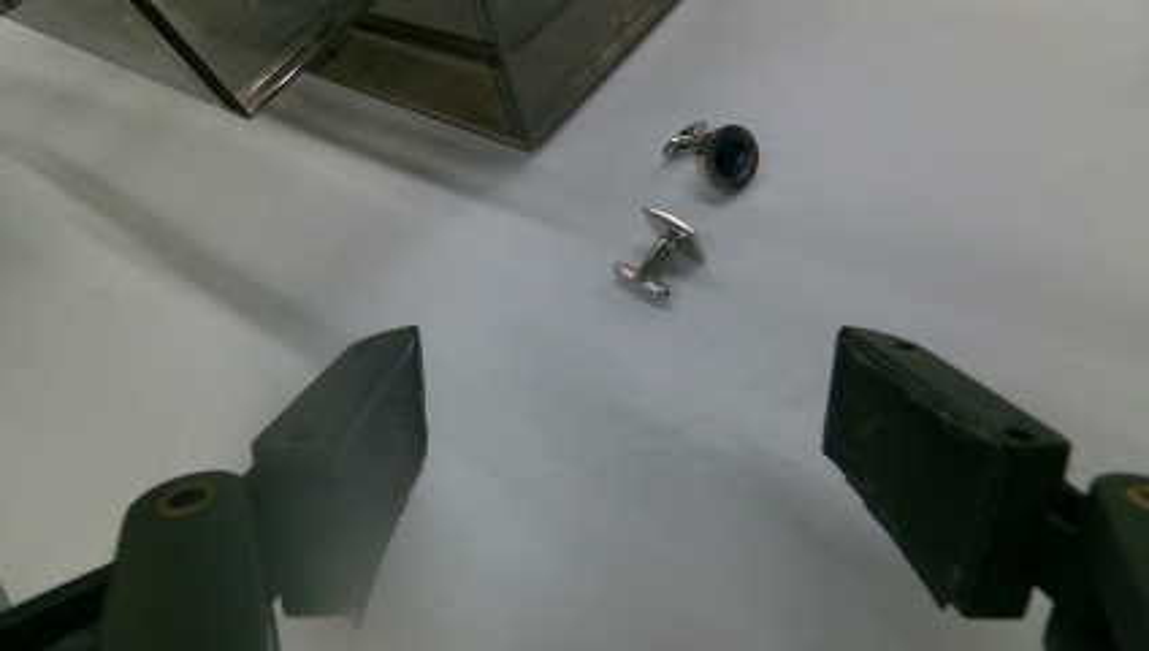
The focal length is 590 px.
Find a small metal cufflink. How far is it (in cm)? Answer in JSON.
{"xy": [724, 147], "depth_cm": 16.2}
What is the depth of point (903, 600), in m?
0.11
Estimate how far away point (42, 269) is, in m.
0.22
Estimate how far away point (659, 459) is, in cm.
13.2
